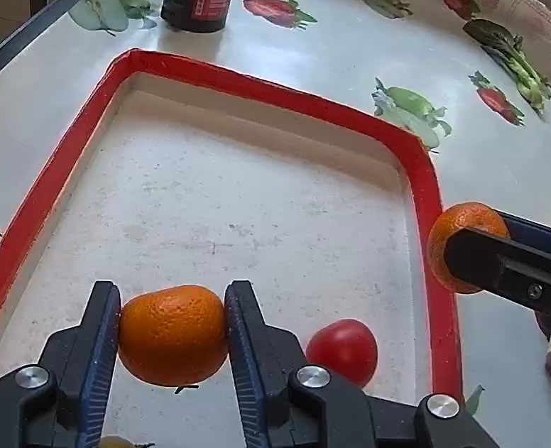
The small orange near (173, 335) has a depth from the camera of 4.5 inches.
As far as I can tell, the spot at pixel (421, 1) is 22.5 inches from the camera.
Measured from the camera, the farther of the desk near (335, 50) and the red tray near (250, 85) is the desk.
